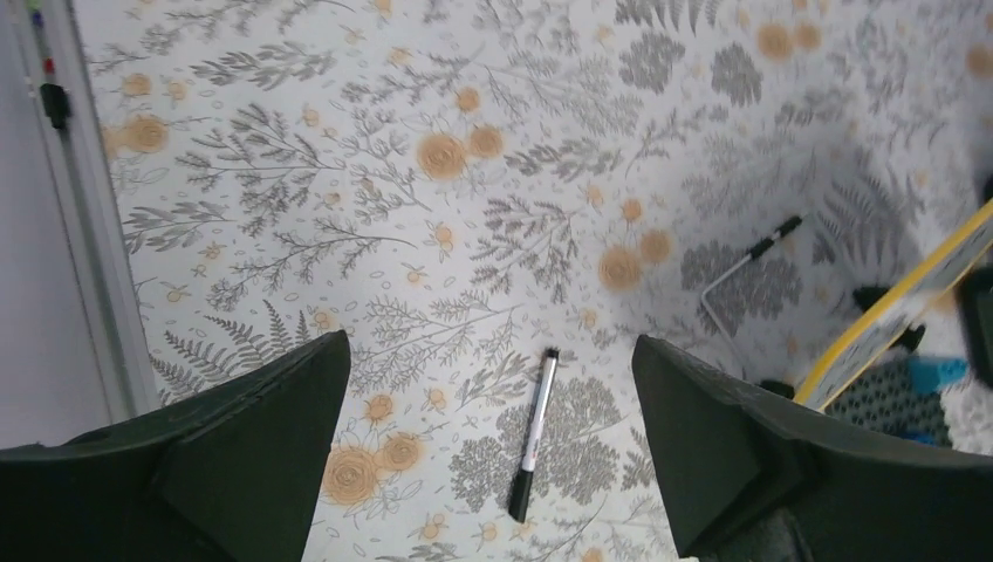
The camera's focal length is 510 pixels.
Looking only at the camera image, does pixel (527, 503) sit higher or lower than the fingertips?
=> Lower.
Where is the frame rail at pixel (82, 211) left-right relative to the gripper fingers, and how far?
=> Left by 305 millimeters.
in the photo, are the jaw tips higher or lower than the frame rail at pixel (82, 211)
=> Lower.
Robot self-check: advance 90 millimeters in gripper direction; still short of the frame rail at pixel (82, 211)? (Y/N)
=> Y.
